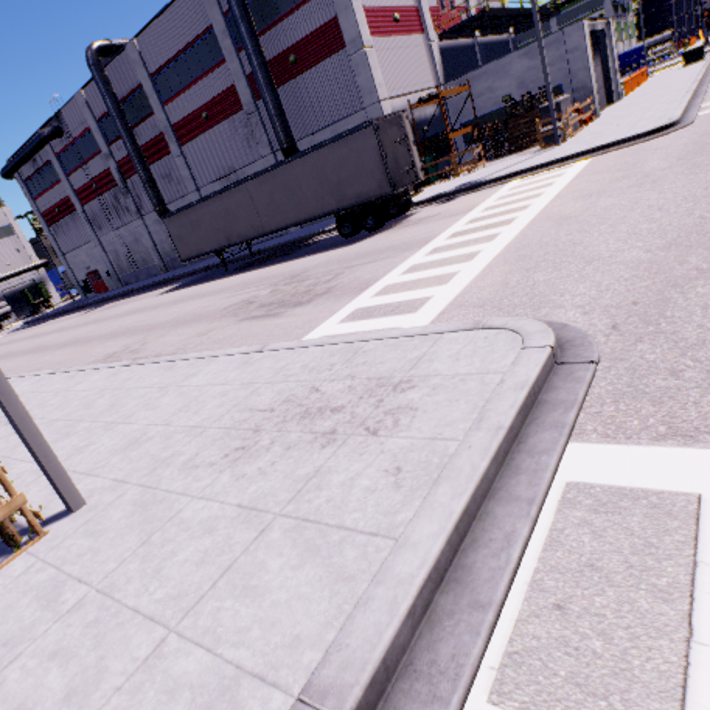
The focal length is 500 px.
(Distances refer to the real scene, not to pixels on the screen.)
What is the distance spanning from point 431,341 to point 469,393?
1.82m

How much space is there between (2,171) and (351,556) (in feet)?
192

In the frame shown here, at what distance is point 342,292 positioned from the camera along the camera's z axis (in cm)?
1276

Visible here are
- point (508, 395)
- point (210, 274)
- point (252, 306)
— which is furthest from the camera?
point (210, 274)

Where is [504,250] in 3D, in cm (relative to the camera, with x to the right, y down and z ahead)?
(315, -220, 1112)

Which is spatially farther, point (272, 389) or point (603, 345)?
point (272, 389)

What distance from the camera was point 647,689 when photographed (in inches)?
98.6

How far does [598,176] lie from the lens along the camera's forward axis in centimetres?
1516

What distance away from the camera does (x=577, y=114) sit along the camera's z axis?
2695cm

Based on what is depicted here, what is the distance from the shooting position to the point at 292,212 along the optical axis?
23.1 metres

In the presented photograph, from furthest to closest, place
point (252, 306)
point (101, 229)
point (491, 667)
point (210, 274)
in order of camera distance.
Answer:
point (101, 229) > point (210, 274) > point (252, 306) > point (491, 667)

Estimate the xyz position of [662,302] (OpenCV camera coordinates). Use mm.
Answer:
(3667, -614, 6374)

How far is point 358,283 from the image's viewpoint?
13.1 metres

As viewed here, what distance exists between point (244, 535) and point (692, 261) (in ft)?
22.5

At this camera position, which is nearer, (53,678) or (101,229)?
(53,678)

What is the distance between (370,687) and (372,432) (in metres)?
2.68

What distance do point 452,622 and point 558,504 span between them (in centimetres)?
130

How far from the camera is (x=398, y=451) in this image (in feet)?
15.3

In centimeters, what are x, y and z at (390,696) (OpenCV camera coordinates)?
(19, 192, 273)

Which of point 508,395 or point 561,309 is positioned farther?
point 561,309

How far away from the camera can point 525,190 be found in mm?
17372

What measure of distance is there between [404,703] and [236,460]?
11.0 feet

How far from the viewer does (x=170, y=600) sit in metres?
3.71
